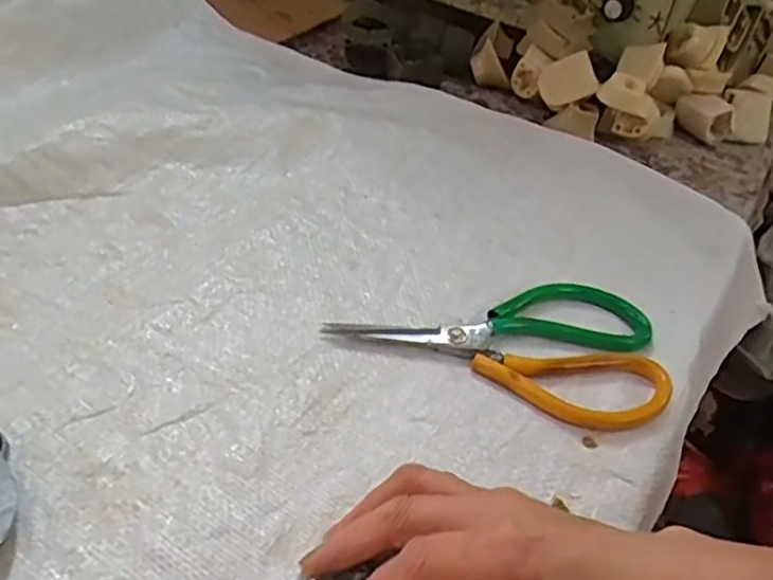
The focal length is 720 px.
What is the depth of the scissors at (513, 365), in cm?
42.8
